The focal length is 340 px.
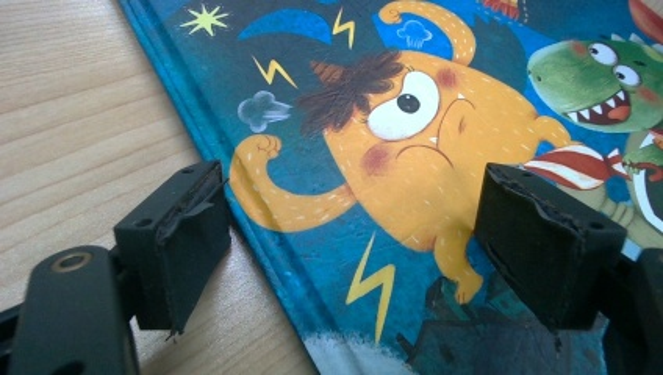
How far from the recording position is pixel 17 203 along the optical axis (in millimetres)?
89

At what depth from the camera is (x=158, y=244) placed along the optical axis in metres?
0.059

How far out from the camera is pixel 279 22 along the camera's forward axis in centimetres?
12.3

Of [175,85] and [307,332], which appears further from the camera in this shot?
[175,85]

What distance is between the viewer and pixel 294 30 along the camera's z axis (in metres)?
0.122

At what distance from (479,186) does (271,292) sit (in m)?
0.070

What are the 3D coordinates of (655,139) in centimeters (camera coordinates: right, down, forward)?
(12.5, -1.8, 12.9)

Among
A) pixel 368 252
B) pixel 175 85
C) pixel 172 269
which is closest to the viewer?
pixel 172 269

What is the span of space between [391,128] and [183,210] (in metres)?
0.067

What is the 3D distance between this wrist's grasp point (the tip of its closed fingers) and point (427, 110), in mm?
40

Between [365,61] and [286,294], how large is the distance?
0.275ft

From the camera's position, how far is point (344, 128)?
0.105 m

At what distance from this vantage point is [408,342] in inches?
3.19

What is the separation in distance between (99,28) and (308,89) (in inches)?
3.30

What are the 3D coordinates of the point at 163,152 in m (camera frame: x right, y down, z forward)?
(-0.052, -0.011, 0.106)

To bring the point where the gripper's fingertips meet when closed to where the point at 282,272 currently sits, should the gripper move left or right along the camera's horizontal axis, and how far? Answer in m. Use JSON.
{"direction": "left", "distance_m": 0.022}

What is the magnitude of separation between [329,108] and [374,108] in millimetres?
15

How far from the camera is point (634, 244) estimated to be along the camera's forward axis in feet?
0.351

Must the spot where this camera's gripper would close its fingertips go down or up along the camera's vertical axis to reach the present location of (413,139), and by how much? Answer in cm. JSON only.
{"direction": "up", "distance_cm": 2.2}

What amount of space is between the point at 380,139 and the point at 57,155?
0.096 meters

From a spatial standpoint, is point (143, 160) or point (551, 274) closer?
point (551, 274)

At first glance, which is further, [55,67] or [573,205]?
[55,67]

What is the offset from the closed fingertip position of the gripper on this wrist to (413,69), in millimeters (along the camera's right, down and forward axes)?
(20, -50, 11)

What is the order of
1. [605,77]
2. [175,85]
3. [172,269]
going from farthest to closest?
1. [605,77]
2. [175,85]
3. [172,269]

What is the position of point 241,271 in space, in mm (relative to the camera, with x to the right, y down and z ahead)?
(-24, 23, 94)

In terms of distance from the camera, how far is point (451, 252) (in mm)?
93

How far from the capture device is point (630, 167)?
11.9cm
